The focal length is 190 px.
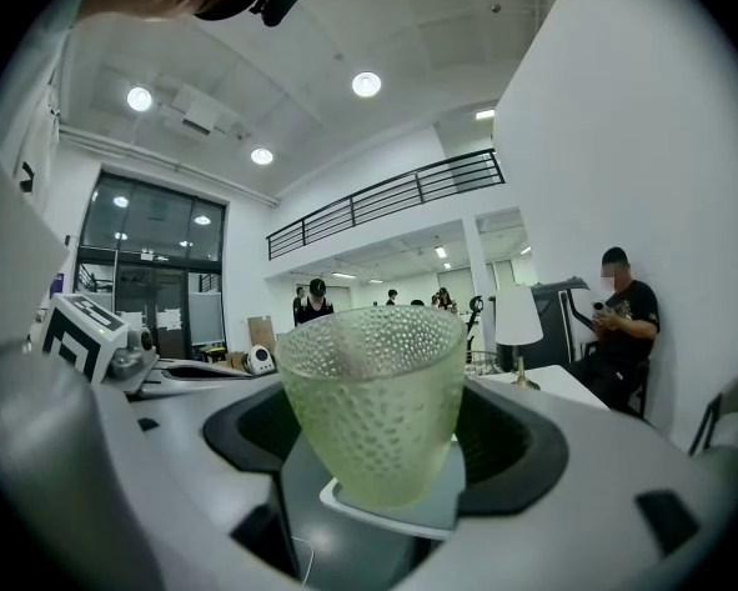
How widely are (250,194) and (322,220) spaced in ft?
8.711

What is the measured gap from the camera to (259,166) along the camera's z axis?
4443 mm

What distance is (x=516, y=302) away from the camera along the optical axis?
1.633 ft

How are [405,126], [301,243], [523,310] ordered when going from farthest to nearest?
1. [301,243]
2. [405,126]
3. [523,310]

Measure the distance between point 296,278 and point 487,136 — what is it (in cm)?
702.5

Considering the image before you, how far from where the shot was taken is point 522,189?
1942 mm

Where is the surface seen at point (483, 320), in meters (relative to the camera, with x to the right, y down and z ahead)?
(1.756, 0.396, 2.610)

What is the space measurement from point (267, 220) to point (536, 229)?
6571mm

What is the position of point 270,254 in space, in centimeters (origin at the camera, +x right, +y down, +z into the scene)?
(-295.5, -121.1, 522.0)

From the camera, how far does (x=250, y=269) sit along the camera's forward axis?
15.609 feet

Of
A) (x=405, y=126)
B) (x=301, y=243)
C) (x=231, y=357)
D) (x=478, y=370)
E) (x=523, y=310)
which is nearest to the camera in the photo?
(x=523, y=310)

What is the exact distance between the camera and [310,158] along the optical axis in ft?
14.501

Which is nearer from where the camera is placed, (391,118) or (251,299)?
(391,118)

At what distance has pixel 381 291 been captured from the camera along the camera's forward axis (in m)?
7.576

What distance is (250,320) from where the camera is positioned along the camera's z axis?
14.624 ft

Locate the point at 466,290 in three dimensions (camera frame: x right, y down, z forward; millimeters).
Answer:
(3665, -169, 6608)

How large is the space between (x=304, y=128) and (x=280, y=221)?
2690 mm

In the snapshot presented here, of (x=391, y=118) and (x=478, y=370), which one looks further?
(x=391, y=118)

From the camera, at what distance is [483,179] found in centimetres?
267.5

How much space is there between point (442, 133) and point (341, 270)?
488.4cm

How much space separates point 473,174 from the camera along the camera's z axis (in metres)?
2.768

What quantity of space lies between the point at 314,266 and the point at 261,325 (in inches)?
84.44

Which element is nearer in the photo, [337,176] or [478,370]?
[478,370]
